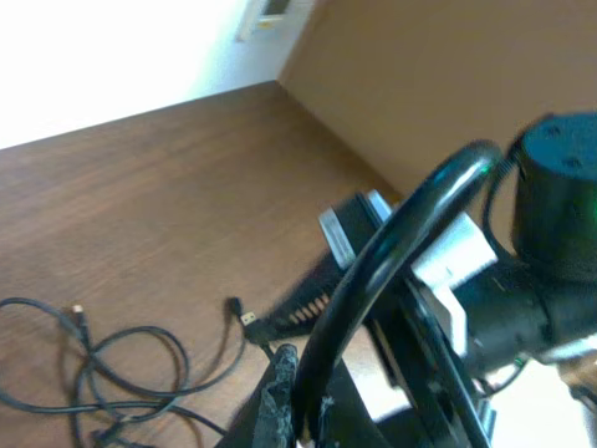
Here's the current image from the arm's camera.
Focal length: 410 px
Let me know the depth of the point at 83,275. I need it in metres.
0.503 m
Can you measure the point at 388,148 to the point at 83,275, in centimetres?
69.8 cm
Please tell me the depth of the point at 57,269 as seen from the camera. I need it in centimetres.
49.2 cm
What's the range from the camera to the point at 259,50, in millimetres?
873 mm
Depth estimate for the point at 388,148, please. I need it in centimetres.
95.2 cm
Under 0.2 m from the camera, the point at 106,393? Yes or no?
no
